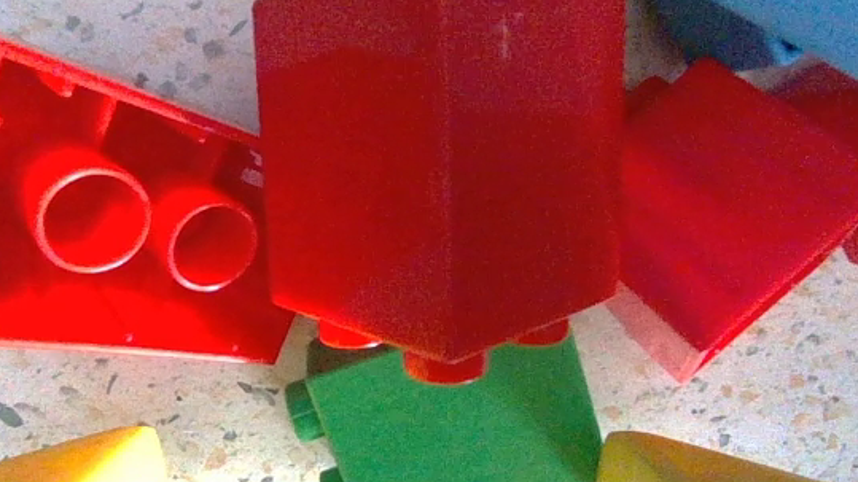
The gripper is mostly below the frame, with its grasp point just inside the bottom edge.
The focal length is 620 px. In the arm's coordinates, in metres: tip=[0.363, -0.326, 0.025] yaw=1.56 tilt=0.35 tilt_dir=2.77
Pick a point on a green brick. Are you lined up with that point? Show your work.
Green brick: pixel (459, 450)
Going straight down, the gripper lands at: (379, 462)
Error right in the picture ≈ 0.011 m
Error up in the picture ≈ 0.003 m
Picture right, in the arm's axes = (cos(yaw), sin(yaw)) = (cos(1.56), sin(1.56)) = (0.011, 1.000)
Picture up, in the arm's axes = (-sin(yaw), cos(yaw)) = (-1.000, 0.011)
Move = error right × picture right + error up × picture up = 0.011 × (0.011, 1.000) + 0.003 × (-1.000, 0.011) = (-0.003, 0.011) m
New position = tip + move = (0.363, -0.326) + (-0.003, 0.011) = (0.360, -0.315) m
Length of the move = √((-0.003)² + 0.011²) = 0.011 m
Lined up (within 0.02 m)? 0.011 < 0.02, so yes
